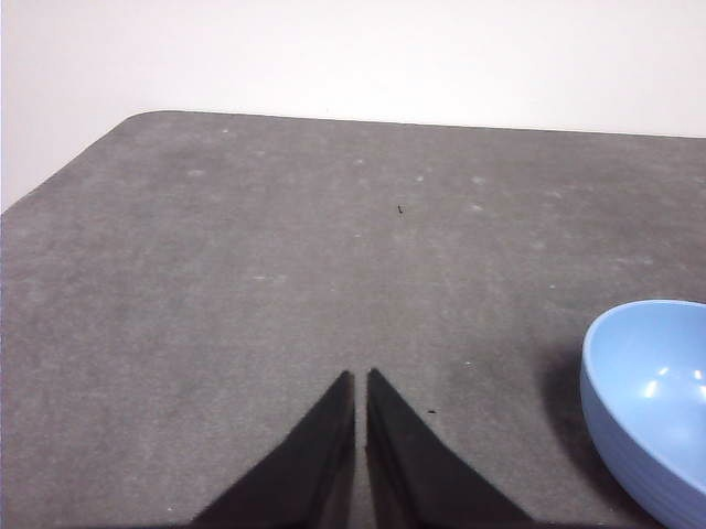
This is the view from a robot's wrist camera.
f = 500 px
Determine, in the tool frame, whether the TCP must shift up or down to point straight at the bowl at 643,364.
Down.
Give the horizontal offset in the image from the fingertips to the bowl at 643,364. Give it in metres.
0.157 metres to the right.
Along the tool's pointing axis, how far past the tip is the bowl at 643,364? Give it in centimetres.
14.1 centimetres.
